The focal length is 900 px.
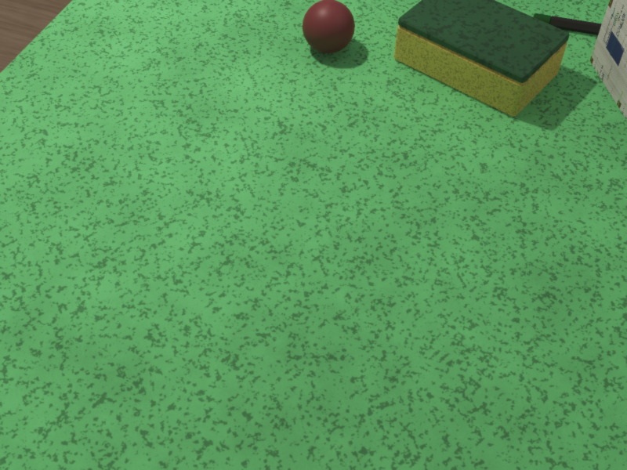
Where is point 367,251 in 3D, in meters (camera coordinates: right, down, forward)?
(0.033, 0.010, 0.555)

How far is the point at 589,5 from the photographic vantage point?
74.5 centimetres

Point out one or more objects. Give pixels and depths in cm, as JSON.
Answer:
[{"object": "sponge", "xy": [481, 49], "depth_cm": 63.7}, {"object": "ball", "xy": [328, 26], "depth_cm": 65.8}]

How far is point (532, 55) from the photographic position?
24.98 inches

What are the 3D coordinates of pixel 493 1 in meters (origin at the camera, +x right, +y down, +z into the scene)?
(0.136, -0.177, 0.678)

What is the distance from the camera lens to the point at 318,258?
0.550 m

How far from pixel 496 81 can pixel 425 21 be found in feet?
0.233

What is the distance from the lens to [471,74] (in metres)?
0.645

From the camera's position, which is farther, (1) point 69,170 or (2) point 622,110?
(2) point 622,110

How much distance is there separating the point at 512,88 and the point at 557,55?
5.4 centimetres

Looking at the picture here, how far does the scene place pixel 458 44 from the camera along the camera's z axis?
64.0cm

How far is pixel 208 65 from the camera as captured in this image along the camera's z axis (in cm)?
67.3

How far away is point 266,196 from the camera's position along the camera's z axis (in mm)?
584

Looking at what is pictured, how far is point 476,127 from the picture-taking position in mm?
637

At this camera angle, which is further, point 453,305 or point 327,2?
point 327,2

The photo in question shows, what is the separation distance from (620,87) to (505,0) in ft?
0.472

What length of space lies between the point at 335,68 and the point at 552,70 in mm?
162
